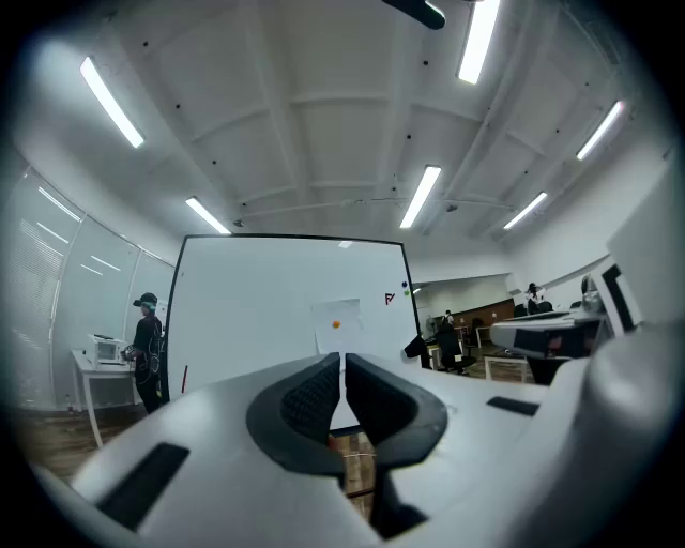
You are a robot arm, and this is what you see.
### Give the depth of the paper @ [338, 326] relative to the camera. (Unit: feet) Number only.
2.3

### How much distance separates the camera from the surface at [269, 215] (feet)? Number only.
11.3

### Please compare the surface at [370, 158] and the surface at [483, 309] and say which is nearer to the camera.
surface at [370, 158]

